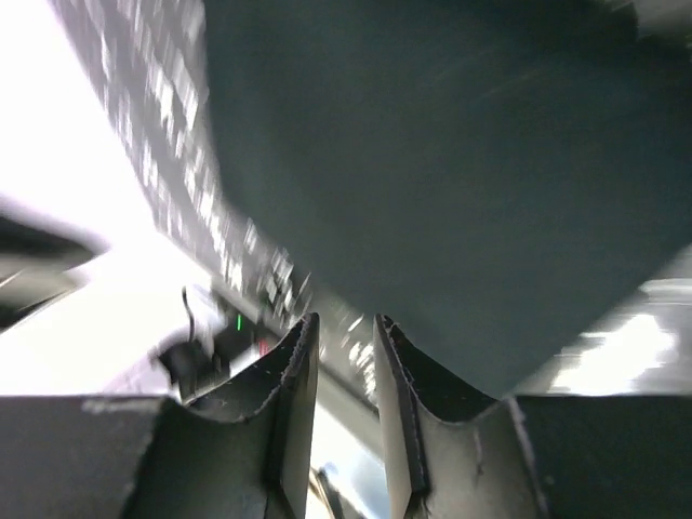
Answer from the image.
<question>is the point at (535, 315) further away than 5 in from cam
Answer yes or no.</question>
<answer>Yes.</answer>
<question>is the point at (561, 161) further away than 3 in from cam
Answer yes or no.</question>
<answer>Yes.</answer>
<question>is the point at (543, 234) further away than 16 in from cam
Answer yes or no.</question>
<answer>No.</answer>
